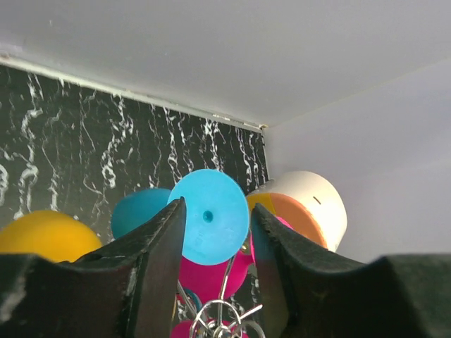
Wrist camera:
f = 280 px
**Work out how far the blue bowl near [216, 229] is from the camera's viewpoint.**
21.9 centimeters

